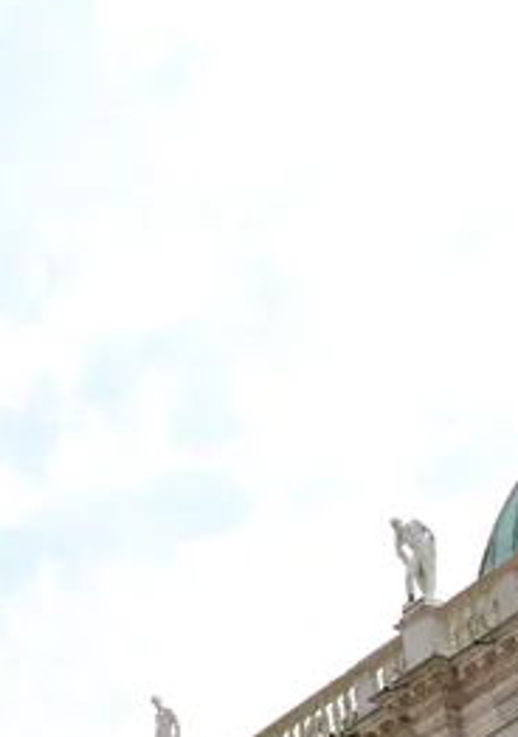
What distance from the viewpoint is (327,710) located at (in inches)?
987

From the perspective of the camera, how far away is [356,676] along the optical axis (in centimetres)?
2475

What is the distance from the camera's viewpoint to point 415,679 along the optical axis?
75.1ft

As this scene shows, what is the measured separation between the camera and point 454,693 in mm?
22779

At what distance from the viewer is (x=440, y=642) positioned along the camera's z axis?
23.4 meters

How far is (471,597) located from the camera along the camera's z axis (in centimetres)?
2342

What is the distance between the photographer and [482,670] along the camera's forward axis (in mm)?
22544

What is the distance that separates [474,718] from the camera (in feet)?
74.1

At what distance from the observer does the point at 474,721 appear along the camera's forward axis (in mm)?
22584
